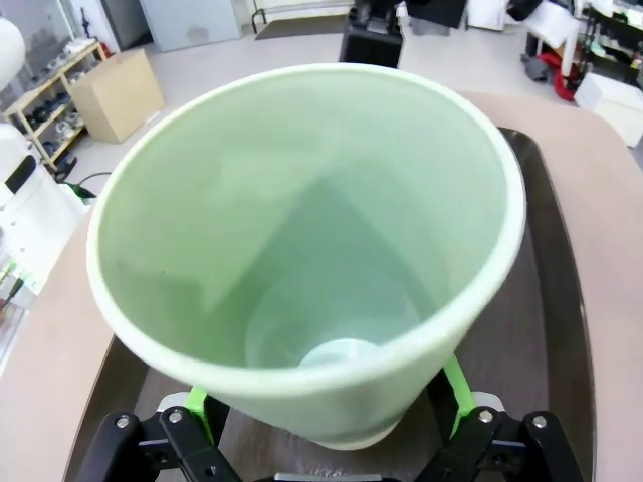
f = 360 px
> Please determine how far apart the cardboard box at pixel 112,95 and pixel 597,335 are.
My estimate is 259.7 cm.
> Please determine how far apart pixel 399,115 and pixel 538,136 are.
My estimate is 30.7 cm.
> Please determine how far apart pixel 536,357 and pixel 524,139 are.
My estimate is 19.2 cm.
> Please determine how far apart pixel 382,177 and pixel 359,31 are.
My estimate is 13.2 cm.
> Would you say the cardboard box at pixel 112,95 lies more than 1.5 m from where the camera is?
Yes.
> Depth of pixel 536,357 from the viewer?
Depth: 18.8 cm.
